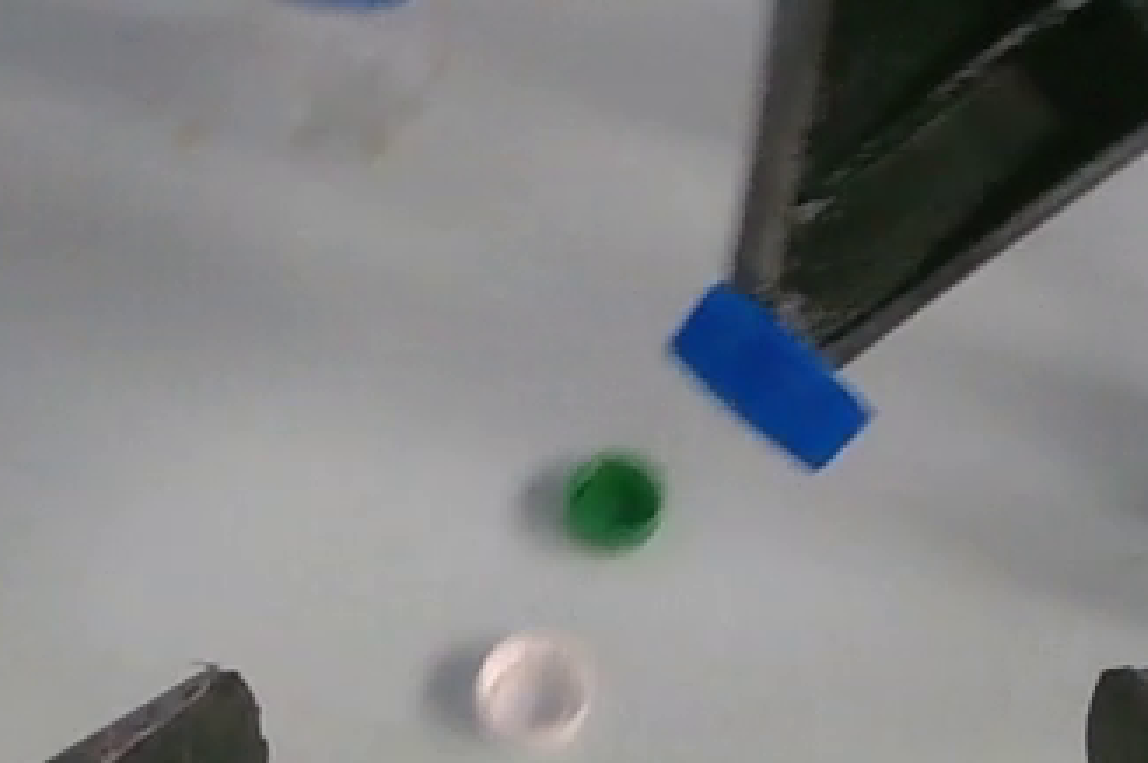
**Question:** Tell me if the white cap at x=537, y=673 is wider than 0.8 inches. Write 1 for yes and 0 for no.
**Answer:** 1

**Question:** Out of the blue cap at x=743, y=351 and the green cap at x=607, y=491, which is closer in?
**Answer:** The blue cap.

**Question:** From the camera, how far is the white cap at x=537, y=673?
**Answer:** 0.421 meters.

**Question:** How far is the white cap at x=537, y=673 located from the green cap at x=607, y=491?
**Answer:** 0.065 meters.

